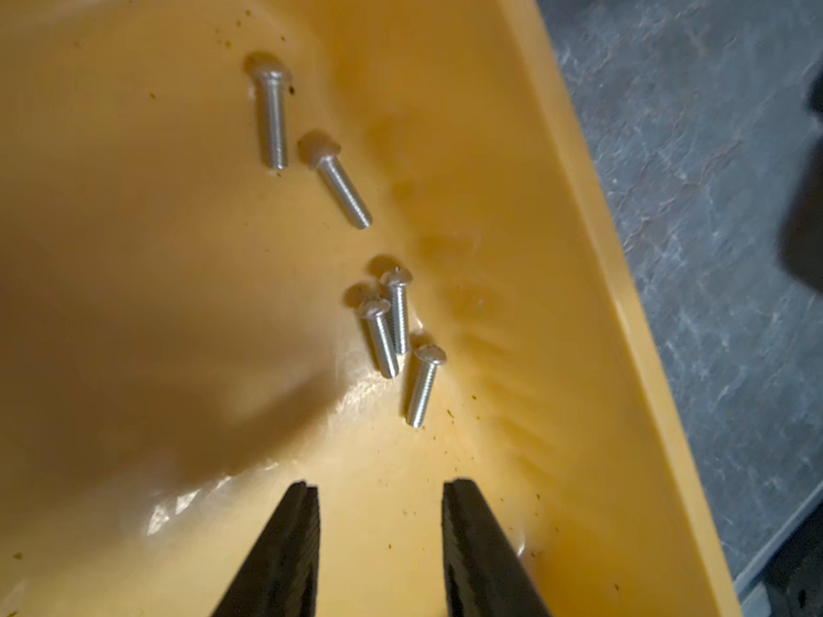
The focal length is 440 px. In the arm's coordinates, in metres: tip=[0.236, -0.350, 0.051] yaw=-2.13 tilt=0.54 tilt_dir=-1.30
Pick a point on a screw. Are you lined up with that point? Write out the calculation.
Screw: pixel (431, 357)
Going straight down, the gripper lands at: (323, 437)
Gap right in the image ~ 0.033 m
Gap up in the image ~ 0.021 m
Image right, in the arm's axes = (cos(yaw), sin(yaw)) = (cos(-2.13), sin(-2.13)) = (-0.531, -0.848)
Image up, in the arm's axes = (-sin(yaw), cos(yaw)) = (0.848, -0.531)
Move = gap right * image right + gap up * image up = 0.033 * (-0.531, -0.848) + 0.021 * (0.848, -0.531) = (0.000, -0.039) m
Goal = tip + move = (0.236, -0.350) + (0.000, -0.039) = (0.236, -0.389) m
Distance to move = sqrt(0.000**2 + (-0.039)**2) = 0.039 m
Lined up (within 0.02 m)? 0.039 >= 0.02, so no
